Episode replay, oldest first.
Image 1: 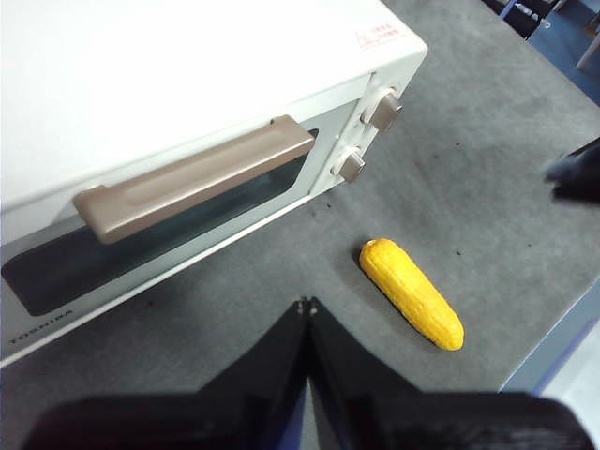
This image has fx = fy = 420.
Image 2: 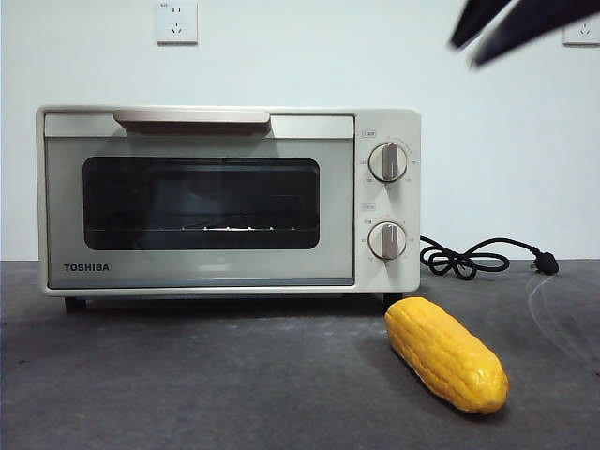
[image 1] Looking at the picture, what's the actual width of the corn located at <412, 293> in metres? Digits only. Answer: 0.045
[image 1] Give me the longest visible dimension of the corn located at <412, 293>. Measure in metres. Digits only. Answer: 0.141
